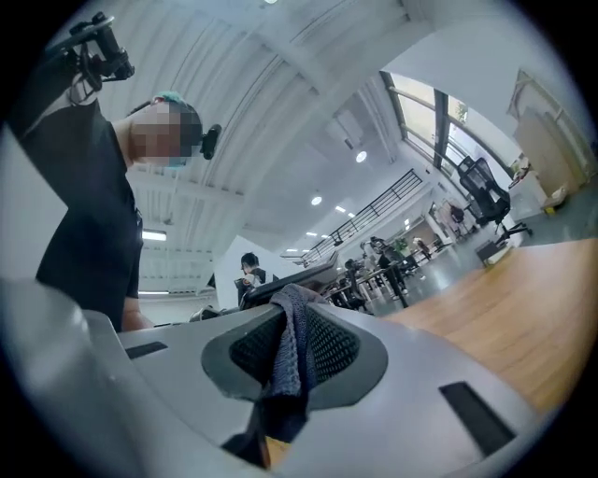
Compare the depth of the spot at (351, 119) and the spot at (383, 192). Which is farther?
[1] the spot at (383, 192)
[2] the spot at (351, 119)
Answer:
1
depth of the spot at (320, 120)
[1] 1.39 m
[2] 2.84 m
Answer:
1
What is the distance between the camera and the spot at (356, 302)?
[1] 1.12 m
[2] 9.18 m
[3] 2.26 m
[4] 4.55 m
Answer:
3
For my depth test, please say which of the spot at (378, 130) and the spot at (247, 201) is the farther object.
[1] the spot at (378, 130)
[2] the spot at (247, 201)
Answer:
1
If I'm looking through this camera, how far away is the spot at (203, 189)?
[1] 1.73 m
[2] 6.17 m
[3] 3.26 m
Answer:
1
